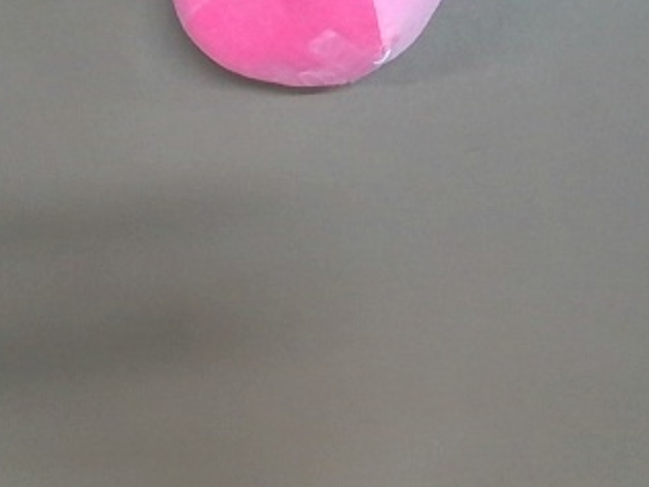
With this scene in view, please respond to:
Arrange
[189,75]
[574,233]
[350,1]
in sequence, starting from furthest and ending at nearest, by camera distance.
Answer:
[574,233], [189,75], [350,1]

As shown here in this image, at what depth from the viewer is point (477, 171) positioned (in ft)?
1.96

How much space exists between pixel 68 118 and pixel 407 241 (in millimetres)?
268

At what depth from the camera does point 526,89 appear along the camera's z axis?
0.58 meters

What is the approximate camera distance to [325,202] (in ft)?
1.96

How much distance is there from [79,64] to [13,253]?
0.502 feet

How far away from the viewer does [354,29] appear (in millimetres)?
458

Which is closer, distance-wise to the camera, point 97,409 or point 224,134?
point 224,134

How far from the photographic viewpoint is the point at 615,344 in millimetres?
629

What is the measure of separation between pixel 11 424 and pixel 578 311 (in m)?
0.46

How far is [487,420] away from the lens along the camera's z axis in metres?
0.64

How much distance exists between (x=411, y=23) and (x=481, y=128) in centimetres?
13.9

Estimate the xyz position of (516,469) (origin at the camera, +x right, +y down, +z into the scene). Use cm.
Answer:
(15.3, 18.1, 64.8)

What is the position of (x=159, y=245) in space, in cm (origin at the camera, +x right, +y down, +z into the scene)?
(-12.6, 0.1, 59.8)

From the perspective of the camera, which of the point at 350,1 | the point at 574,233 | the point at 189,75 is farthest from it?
the point at 574,233

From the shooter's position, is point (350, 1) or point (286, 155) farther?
point (286, 155)

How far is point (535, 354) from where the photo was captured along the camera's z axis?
62.8cm

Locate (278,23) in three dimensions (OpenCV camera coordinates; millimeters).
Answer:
(-27, -128, 461)

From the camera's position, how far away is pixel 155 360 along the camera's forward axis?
617 millimetres

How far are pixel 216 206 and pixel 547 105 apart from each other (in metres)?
0.25

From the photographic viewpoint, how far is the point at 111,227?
0.59 meters

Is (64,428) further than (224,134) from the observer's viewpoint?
Yes

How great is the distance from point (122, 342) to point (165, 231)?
0.10 metres
